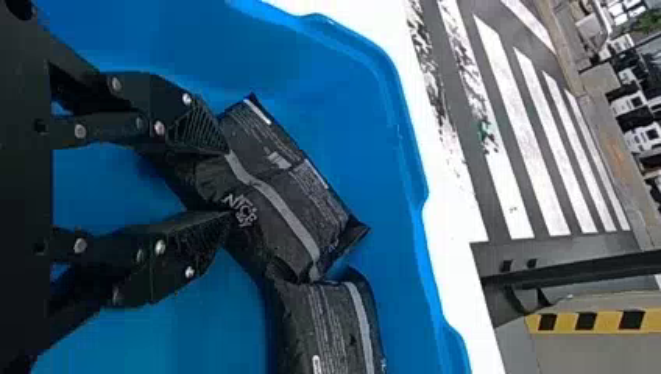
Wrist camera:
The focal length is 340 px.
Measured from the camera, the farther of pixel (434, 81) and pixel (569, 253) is pixel (569, 253).
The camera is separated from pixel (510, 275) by 5 ft.
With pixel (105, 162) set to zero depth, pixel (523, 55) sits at 11 ft.
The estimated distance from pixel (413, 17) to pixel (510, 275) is 6 ft.
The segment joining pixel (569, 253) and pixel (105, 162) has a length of 10 ft.
